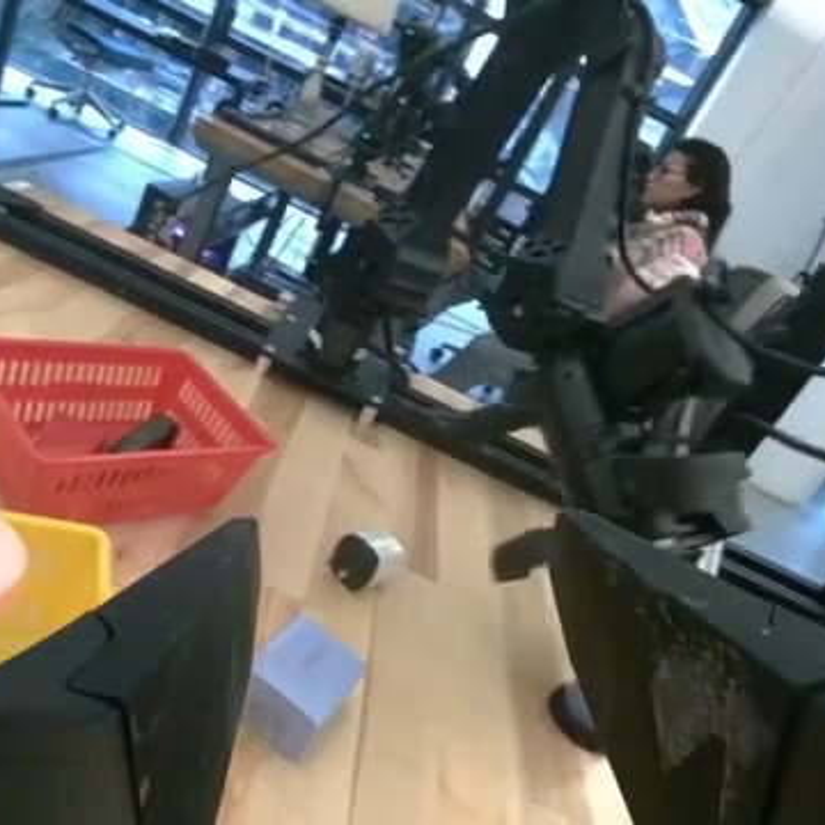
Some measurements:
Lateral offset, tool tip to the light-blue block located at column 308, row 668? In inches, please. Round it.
left: 1 inch
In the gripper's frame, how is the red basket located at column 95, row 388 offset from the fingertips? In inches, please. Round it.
left: 7 inches; down: 3 inches; forward: 14 inches
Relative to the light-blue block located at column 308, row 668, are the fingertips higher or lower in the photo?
higher
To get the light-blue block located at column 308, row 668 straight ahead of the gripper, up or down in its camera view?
down
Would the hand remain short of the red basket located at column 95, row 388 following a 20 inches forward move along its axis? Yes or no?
no
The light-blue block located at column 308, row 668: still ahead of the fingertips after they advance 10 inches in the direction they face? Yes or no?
no
